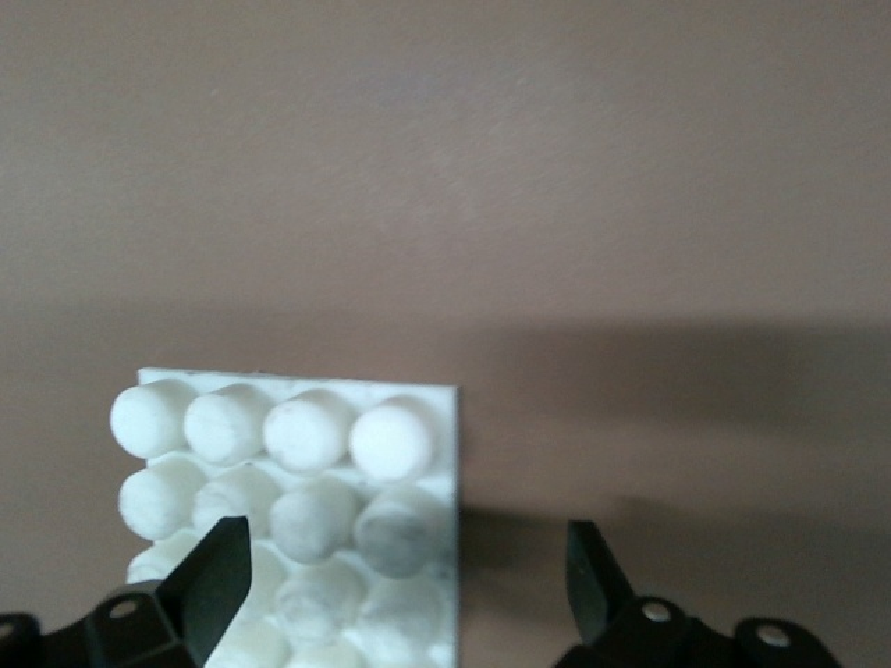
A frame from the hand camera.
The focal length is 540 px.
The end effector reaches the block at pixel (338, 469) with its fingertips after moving 26 mm left, 12 mm up and 21 mm forward.
